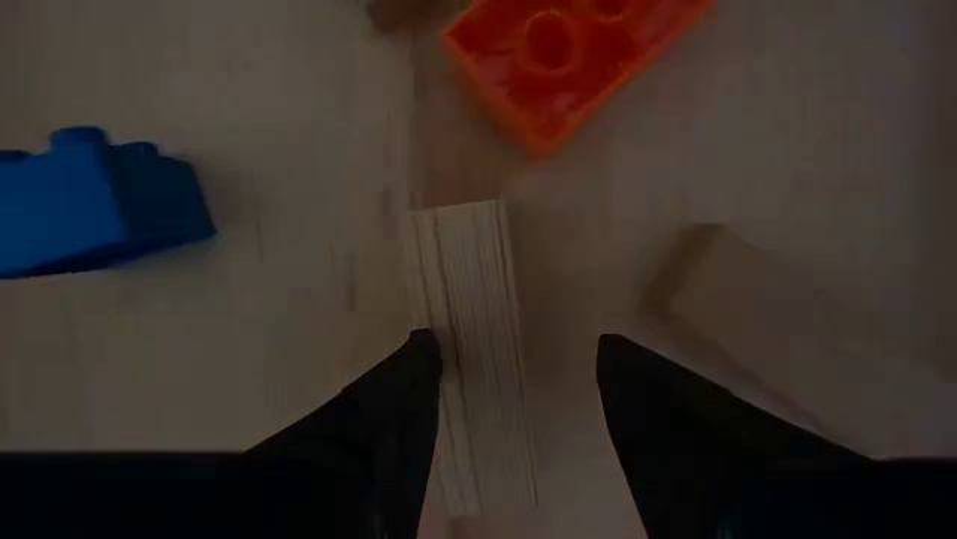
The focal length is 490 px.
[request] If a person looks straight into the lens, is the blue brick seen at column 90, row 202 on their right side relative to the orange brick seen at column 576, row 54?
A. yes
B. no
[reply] A
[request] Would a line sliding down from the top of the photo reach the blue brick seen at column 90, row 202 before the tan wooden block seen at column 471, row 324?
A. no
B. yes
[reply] B
